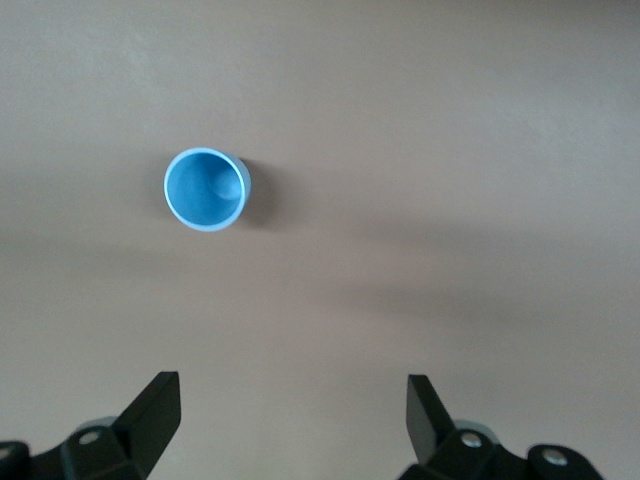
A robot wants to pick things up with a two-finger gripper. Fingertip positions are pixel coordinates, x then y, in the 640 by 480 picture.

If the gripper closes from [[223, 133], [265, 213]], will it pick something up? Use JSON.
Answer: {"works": false, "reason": "slips"}

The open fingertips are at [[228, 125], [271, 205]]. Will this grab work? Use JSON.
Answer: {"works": false, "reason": "slips"}

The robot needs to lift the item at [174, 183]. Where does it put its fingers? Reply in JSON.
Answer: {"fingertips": [[191, 145], [230, 227]]}

